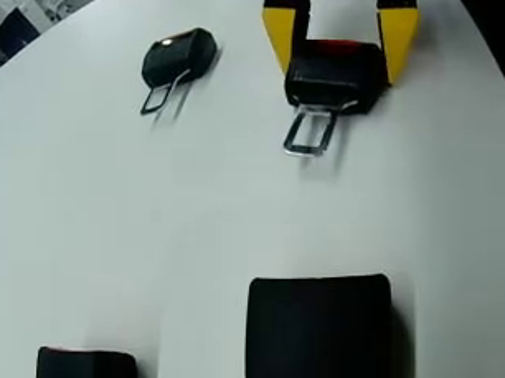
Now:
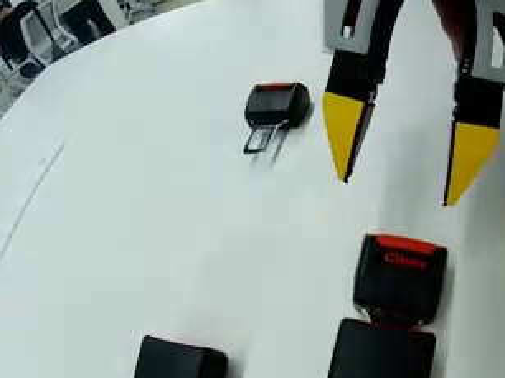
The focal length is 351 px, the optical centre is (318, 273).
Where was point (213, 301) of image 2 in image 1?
[117, 289]
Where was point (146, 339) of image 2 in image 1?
[41, 351]
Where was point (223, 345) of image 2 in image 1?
[127, 344]
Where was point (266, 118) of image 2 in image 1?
[165, 73]
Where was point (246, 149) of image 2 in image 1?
[145, 109]
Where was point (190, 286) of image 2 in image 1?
[93, 277]
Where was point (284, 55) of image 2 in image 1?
[190, 13]
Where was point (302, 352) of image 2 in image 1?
[224, 334]
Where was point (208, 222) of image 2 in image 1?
[108, 198]
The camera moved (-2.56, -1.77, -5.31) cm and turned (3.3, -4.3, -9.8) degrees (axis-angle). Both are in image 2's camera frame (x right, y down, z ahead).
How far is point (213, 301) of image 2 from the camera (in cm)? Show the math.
Match in image 1: (117, 289)
Lens distortion: too large to triangulate
Depth by eye ≈ 22.5 cm
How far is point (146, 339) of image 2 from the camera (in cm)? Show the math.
Match in image 1: (41, 351)
Lens distortion: too large to triangulate
Depth by eye ≈ 18.5 cm
